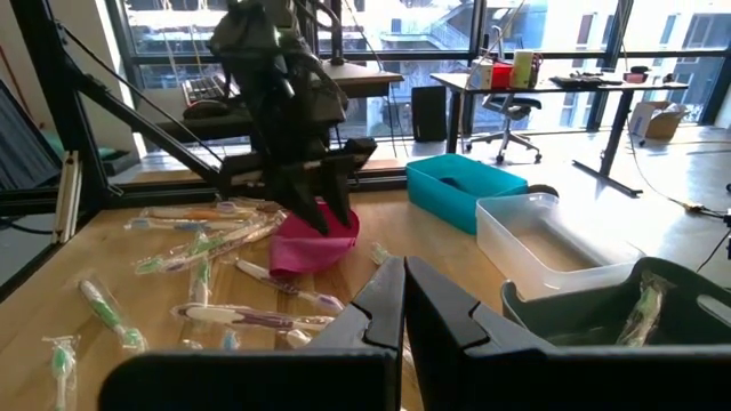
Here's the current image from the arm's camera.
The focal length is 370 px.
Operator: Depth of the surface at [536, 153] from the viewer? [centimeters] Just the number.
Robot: 350.4
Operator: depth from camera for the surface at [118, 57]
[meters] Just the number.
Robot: 3.042
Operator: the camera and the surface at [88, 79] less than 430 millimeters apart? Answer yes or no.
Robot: No
